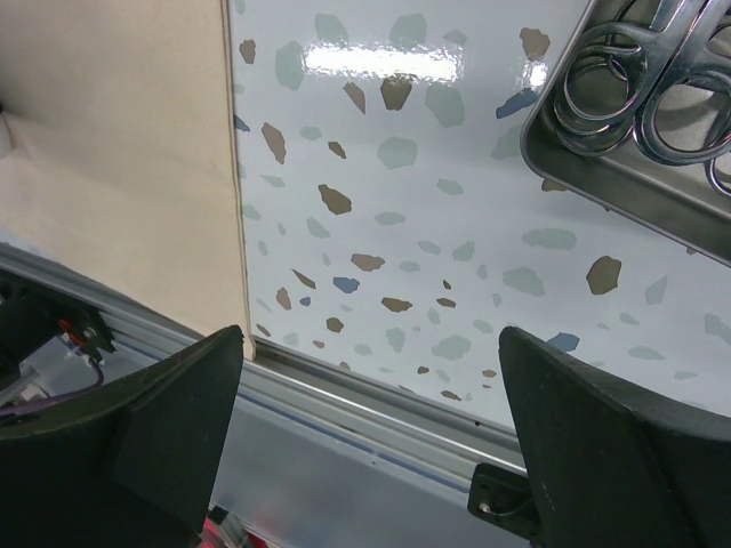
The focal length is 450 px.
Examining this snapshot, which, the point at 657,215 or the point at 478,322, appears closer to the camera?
the point at 657,215

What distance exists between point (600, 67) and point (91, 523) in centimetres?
16.7

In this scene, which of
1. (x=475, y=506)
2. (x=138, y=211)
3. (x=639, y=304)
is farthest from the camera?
(x=475, y=506)

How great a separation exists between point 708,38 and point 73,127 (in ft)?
1.073

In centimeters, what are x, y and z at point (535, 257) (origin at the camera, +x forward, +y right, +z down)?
(19.6, 7.0, -1.0)

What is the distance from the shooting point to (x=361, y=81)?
181 mm

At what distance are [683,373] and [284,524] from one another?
2.072 feet

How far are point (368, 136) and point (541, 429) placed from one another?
0.453 ft

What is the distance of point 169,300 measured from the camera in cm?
38.0

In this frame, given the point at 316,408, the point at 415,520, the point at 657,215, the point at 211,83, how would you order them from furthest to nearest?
the point at 415,520 → the point at 316,408 → the point at 211,83 → the point at 657,215

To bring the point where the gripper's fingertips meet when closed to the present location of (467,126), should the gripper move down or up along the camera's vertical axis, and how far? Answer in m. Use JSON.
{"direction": "up", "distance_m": 0.078}

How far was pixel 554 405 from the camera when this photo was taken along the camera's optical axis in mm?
104

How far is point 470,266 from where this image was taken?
216mm

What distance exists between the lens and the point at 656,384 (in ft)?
0.685

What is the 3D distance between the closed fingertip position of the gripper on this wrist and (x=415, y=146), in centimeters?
8.6

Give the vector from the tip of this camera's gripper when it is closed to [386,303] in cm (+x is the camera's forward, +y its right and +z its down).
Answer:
(11.1, 0.8, -0.5)

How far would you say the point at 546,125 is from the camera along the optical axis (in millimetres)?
146

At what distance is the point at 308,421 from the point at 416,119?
30.4 centimetres

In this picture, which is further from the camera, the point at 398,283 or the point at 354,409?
the point at 354,409

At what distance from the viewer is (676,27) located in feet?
0.382

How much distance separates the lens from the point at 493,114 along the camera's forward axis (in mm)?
166

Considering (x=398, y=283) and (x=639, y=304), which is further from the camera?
(x=398, y=283)

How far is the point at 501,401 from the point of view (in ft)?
0.878

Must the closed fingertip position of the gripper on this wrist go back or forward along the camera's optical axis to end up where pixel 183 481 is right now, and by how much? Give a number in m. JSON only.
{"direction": "back", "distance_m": 0.046}

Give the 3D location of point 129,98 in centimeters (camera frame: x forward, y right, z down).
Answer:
(24.4, -13.5, -10.0)

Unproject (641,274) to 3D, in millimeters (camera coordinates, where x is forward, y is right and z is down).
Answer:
(179, 107, -3)

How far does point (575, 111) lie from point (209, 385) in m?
0.134
